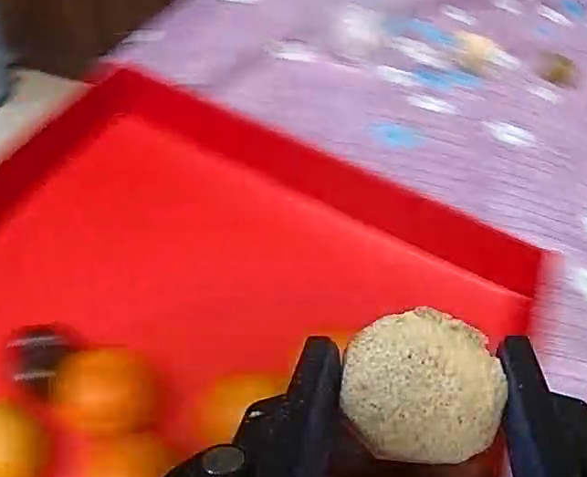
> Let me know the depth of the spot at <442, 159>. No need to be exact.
Approximately 32 centimeters.
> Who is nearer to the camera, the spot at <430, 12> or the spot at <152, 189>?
The spot at <152, 189> is nearer.
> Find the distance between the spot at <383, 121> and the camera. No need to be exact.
34 centimeters from the camera.
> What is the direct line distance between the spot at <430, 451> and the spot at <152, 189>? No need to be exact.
Estimated: 20 centimeters.
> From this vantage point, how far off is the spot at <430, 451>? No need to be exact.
Somewhere near 10 centimeters.
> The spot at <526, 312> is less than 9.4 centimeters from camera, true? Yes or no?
no
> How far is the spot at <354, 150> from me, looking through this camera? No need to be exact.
31 centimeters, roughly.
